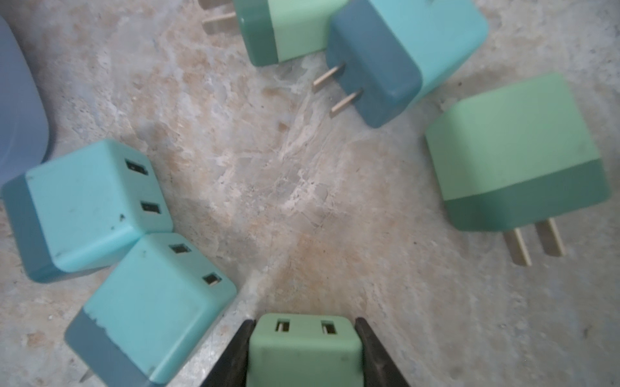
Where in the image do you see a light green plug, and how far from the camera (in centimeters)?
(304, 352), 7.2 centimeters

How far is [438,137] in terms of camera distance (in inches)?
3.52

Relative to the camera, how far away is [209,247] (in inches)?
4.07

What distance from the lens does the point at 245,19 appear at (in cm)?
8.4

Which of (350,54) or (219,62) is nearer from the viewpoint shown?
(350,54)

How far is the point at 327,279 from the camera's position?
10.0cm

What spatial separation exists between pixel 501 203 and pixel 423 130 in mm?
44

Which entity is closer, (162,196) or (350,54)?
(350,54)

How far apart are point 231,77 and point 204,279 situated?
90mm

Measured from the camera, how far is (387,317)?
3.85 inches

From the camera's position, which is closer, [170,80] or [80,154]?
[80,154]

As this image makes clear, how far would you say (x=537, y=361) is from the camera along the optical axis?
9.3cm

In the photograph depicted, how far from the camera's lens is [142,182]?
0.303ft

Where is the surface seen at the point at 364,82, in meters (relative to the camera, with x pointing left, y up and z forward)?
(-0.026, 0.047, 0.086)

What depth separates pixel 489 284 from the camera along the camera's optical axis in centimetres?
9.6

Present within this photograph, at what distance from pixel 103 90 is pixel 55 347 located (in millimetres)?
121

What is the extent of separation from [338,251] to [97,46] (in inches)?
6.21

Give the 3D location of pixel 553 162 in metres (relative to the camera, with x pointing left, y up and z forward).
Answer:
(-0.085, 0.015, 0.072)
